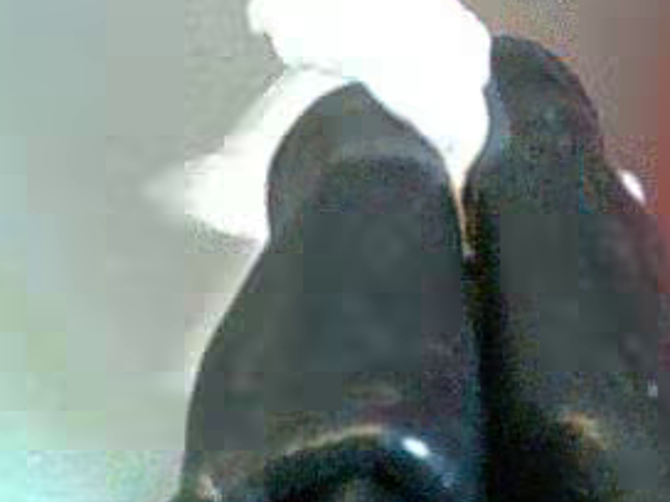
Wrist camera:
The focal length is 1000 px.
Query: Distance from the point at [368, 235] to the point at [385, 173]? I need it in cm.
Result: That's roughly 0.7 cm.
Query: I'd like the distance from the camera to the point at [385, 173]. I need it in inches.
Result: Depth: 2.6 in.
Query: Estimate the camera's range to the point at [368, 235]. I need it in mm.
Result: Estimated at 61 mm.
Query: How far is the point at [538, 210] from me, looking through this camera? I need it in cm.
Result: The camera is 6.6 cm from the point at [538, 210].
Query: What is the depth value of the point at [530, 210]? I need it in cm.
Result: That's 6.6 cm.
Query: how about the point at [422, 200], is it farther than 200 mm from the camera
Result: no
